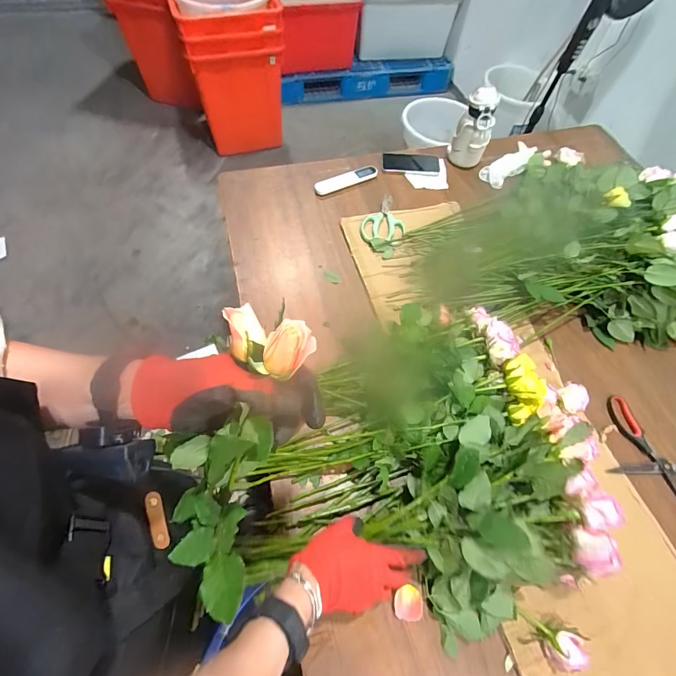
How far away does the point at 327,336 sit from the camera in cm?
72.1

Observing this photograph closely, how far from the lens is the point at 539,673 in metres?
0.488

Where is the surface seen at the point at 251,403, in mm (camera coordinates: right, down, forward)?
(-66, 50, 278)

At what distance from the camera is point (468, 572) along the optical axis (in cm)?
49.2

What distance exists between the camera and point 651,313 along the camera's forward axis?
0.753m

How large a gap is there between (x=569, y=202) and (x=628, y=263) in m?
0.227

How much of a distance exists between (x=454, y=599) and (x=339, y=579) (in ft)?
0.573

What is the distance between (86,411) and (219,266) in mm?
1488

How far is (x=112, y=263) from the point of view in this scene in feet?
5.830

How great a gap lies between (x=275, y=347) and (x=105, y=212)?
2164 millimetres

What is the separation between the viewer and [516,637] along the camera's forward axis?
1.656 feet

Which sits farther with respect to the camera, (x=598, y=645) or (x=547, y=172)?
(x=547, y=172)

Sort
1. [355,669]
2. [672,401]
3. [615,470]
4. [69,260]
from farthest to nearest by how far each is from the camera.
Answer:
[69,260] → [672,401] → [615,470] → [355,669]

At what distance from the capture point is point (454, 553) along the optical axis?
47.3 centimetres

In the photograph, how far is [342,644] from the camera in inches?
19.06

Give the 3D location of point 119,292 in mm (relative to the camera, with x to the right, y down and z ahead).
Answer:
(-977, -204, 1613)

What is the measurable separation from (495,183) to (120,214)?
74.00 inches

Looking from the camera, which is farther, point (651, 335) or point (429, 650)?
point (651, 335)

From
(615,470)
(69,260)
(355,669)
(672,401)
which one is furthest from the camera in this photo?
(69,260)

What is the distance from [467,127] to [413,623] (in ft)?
3.634

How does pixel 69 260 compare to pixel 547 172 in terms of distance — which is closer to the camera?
pixel 547 172

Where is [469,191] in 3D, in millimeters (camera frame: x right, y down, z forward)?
(375, -418, 1025)

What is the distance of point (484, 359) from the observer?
60.8 cm
